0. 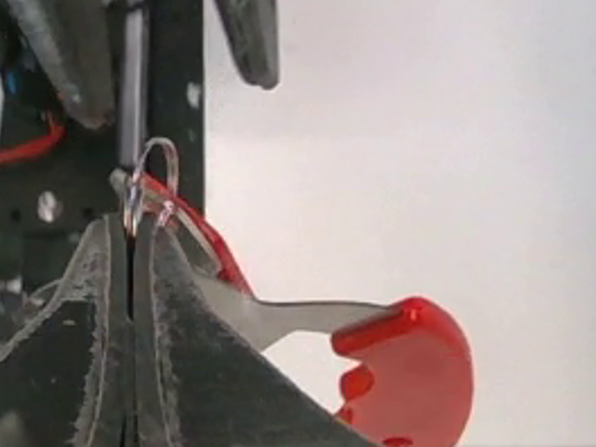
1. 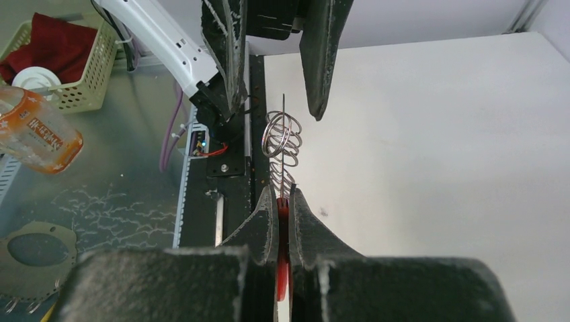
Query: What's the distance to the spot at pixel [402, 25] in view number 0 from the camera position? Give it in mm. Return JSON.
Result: {"answer_mm": 577}
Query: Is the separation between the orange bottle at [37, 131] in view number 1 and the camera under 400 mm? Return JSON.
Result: {"answer": false}
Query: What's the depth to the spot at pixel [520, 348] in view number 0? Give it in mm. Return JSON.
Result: {"answer_mm": 494}
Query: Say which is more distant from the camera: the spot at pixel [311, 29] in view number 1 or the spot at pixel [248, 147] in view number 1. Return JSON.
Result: {"answer": "spot at pixel [248, 147] in view number 1"}
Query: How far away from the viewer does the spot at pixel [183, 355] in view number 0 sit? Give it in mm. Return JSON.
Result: {"answer_mm": 94}
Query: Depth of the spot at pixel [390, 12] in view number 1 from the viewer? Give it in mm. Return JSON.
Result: {"answer_mm": 725}
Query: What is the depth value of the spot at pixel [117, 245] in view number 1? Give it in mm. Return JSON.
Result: {"answer_mm": 471}
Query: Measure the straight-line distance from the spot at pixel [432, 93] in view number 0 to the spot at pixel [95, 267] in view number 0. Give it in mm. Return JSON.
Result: {"answer_mm": 454}
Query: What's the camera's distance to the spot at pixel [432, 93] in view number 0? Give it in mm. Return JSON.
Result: {"answer_mm": 557}
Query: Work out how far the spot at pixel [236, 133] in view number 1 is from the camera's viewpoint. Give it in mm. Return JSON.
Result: {"answer_mm": 560}
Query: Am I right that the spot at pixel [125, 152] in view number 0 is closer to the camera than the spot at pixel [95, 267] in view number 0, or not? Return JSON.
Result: {"answer": false}
